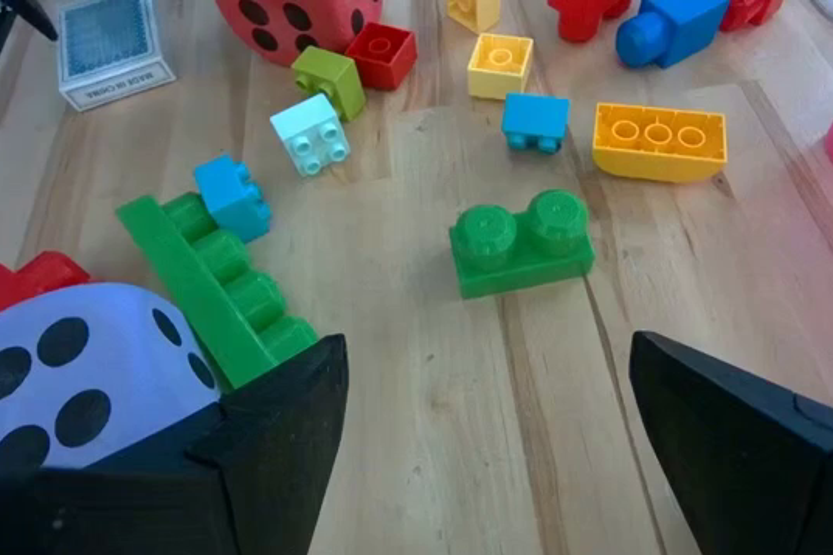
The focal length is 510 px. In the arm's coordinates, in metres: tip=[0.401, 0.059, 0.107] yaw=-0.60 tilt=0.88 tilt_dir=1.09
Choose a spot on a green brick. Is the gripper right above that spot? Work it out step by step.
Green brick: pixel (520, 250)
Spot straight below the gripper: (518, 459)
Offset right in the image ≈ 0.006 m
Offset up in the image ≈ 0.085 m
Image right, in the arm's axes = (cos(yaw), sin(yaw)) = (cos(-0.60), sin(-0.60)) = (0.825, -0.565)
Image up, in the arm's axes = (-sin(yaw), cos(yaw)) = (0.565, 0.825)
Move = offset right · image right + offset up · image up = 0.006 · (0.825, -0.565) + 0.085 · (0.565, 0.825) = (0.053, 0.067) m
New position = tip + move = (0.401, 0.059) + (0.053, 0.067) = (0.454, 0.126) m
Distance to move = √(0.053² + 0.067²) = 0.085 m
Lined up (within 0.02 m)? 0.085 ≥ 0.02, so no
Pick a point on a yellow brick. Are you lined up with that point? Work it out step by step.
Yellow brick: pixel (658, 144)
Spot straight below the gripper: (518, 459)
Offset right in the image ≈ 0.078 m
Offset up in the image ≈ 0.144 m
Image right, in the arm's axes = (cos(yaw), sin(yaw)) = (cos(-0.60), sin(-0.60)) = (0.825, -0.565)
Image up, in the arm's axes = (-sin(yaw), cos(yaw)) = (0.565, 0.825)
Move = offset right · image right + offset up · image up = 0.078 · (0.825, -0.565) + 0.144 · (0.565, 0.825) = (0.146, 0.075) m
New position = tip + move = (0.401, 0.059) + (0.146, 0.075) = (0.547, 0.134) m
Distance to move = √(0.146² + 0.075²) = 0.164 m
Lined up (within 0.02 m)? 0.164 ≥ 0.02, so no
